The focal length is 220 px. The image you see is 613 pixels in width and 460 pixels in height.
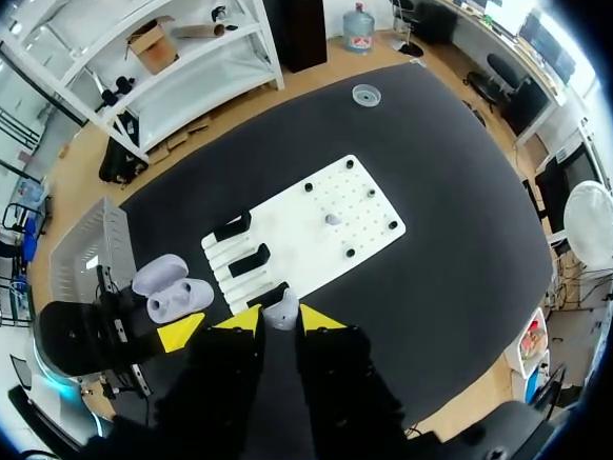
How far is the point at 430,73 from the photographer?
42.0 cm

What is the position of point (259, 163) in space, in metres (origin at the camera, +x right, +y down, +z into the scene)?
(-0.082, -0.118, 0.379)

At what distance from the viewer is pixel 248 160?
0.383m

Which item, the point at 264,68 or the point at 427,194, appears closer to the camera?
the point at 427,194

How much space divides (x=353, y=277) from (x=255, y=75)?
4.961 ft

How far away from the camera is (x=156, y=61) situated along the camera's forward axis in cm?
69.6

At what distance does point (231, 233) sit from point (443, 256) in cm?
34.3

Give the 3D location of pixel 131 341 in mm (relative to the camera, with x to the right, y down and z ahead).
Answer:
(-150, 100, 131)

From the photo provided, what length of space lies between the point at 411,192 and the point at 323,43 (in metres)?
1.578

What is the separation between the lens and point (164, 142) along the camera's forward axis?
1.287 meters

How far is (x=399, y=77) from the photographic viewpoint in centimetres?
41.7

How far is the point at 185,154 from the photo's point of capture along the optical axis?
4.212 ft

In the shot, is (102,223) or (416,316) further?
(102,223)

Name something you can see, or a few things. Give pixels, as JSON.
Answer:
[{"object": "small white earbud", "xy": [281, 312]}]

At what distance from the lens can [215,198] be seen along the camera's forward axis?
369 millimetres

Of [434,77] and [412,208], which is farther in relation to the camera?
[434,77]

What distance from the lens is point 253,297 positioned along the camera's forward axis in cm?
31.8

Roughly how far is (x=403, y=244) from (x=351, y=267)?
0.305 ft
